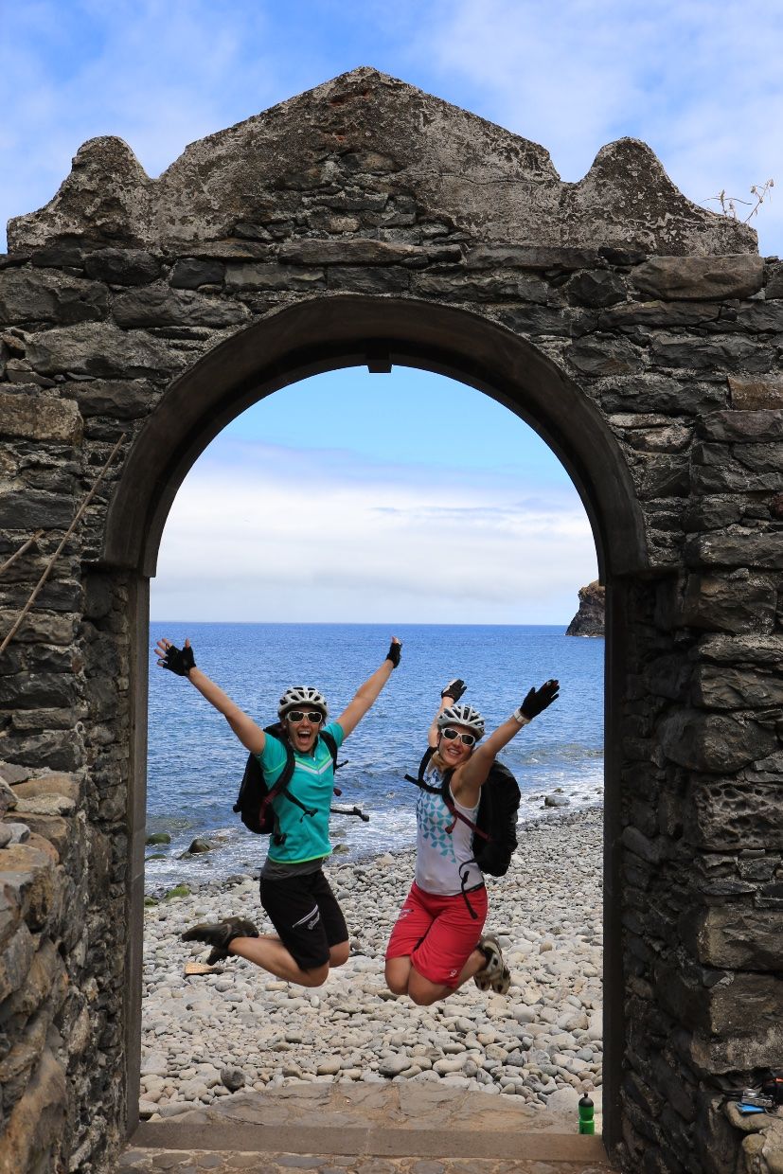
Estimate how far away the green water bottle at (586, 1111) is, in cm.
507.8
